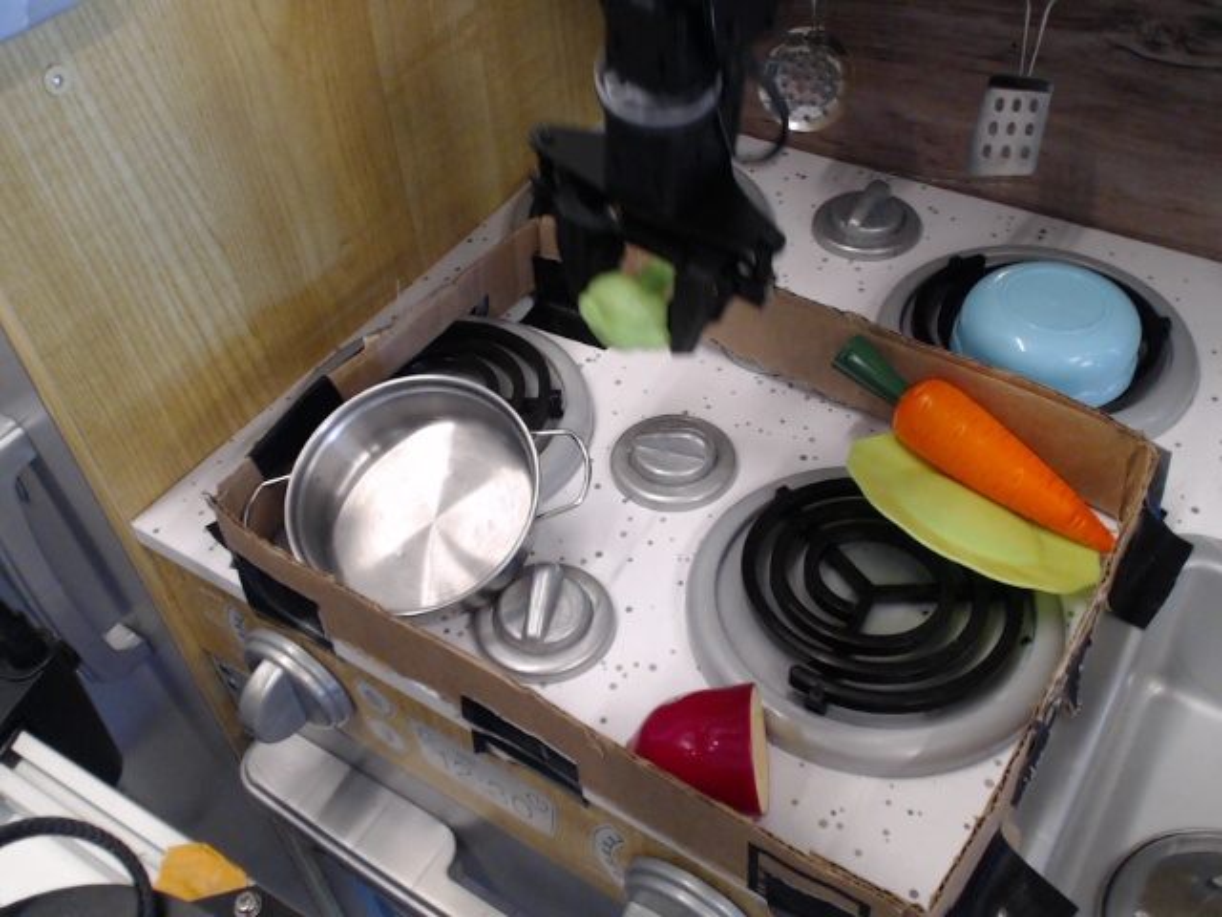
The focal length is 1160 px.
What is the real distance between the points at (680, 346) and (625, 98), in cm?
10.7
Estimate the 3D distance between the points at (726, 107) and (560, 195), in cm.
6.9
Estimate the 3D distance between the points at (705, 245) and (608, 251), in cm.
6.0
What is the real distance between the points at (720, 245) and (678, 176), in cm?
3.2
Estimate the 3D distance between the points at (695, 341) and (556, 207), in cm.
7.1
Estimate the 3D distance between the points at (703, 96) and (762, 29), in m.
0.028
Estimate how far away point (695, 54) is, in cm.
34.8
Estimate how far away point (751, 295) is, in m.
0.407
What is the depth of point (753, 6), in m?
0.347
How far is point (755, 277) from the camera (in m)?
0.403
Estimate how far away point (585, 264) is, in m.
0.440
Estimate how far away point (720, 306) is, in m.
0.444
